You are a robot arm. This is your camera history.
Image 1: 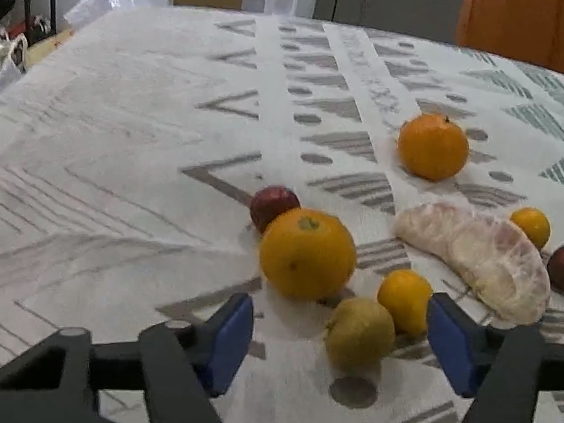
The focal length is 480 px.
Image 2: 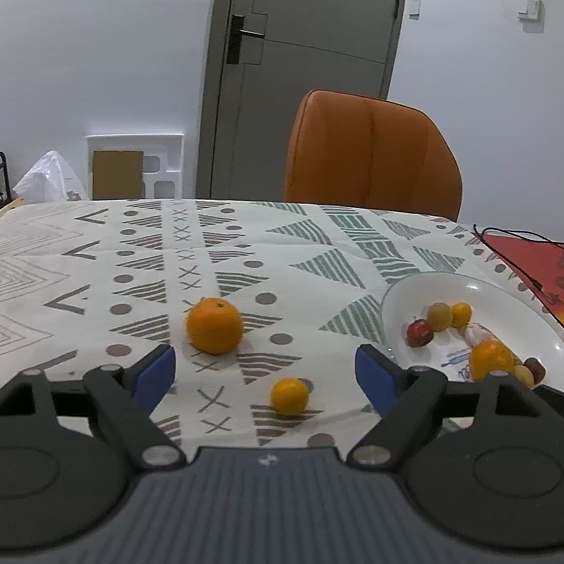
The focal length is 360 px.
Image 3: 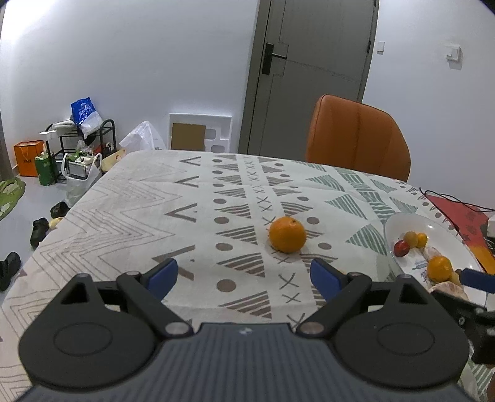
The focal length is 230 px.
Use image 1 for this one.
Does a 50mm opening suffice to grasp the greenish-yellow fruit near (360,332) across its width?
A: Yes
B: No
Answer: A
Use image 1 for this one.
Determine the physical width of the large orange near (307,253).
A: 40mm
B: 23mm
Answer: A
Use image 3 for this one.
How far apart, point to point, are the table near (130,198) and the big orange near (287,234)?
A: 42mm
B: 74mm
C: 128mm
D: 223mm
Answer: D
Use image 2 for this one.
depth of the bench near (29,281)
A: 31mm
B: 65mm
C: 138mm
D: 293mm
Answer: D
